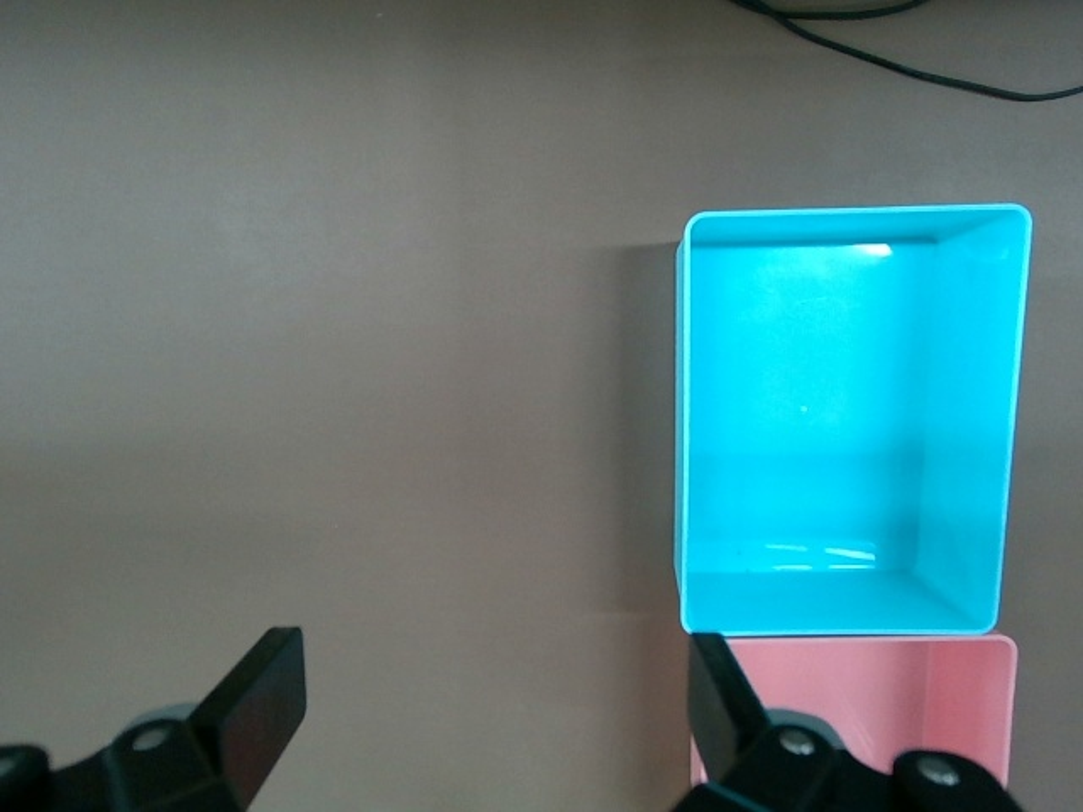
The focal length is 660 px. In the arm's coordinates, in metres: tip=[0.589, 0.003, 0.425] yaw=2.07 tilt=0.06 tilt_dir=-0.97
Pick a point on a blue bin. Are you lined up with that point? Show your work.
Blue bin: at (684, 423)
Going straight down, the gripper lands at: (556, 417)
Offset right in the image: about 0.098 m
Offset up in the image: about 0.008 m
Image right, in the arm's axes = (cos(yaw), sin(yaw)) = (cos(2.07), sin(2.07)) = (-0.479, 0.878)
Image up, in the arm's axes = (-sin(yaw), cos(yaw)) = (-0.878, -0.479)
Move = offset right * image right + offset up * image up = 0.098 * (-0.479, 0.878) + 0.008 * (-0.878, -0.479) = (-0.054, 0.082) m
Target = tip + move = (0.589, 0.003) + (-0.054, 0.082) = (0.535, 0.085) m
Length of the move = sqrt((-0.054)^2 + 0.082^2) = 0.098 m
Lined up (within 0.02 m)? 0.098 >= 0.02, so no
